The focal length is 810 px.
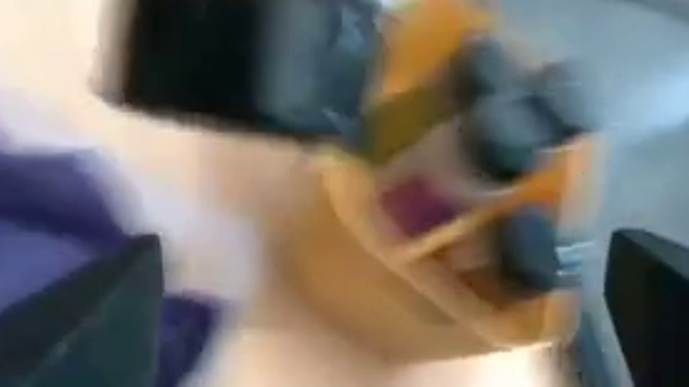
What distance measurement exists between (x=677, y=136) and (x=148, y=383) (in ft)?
10.119

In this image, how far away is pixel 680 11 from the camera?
3456mm

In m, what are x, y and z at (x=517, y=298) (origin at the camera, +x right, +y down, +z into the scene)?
(0.083, 0.050, 0.400)

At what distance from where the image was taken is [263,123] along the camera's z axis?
0.118m

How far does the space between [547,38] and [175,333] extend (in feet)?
8.355

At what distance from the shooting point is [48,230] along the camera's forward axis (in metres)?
0.286

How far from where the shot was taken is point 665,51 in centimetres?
320.3

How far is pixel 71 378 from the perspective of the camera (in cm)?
7.8

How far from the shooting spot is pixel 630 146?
2684mm

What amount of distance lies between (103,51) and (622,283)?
363 millimetres

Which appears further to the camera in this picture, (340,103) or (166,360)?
(166,360)

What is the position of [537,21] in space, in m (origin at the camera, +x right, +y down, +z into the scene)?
(0.637, -0.573, 2.698)

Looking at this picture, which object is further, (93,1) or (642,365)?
(93,1)

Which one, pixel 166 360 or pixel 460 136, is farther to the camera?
pixel 460 136

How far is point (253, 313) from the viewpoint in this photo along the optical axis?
409 mm

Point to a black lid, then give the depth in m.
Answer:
[245, 56], 0.115 m

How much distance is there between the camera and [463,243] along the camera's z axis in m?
0.419

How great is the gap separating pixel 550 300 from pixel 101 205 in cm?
22.7
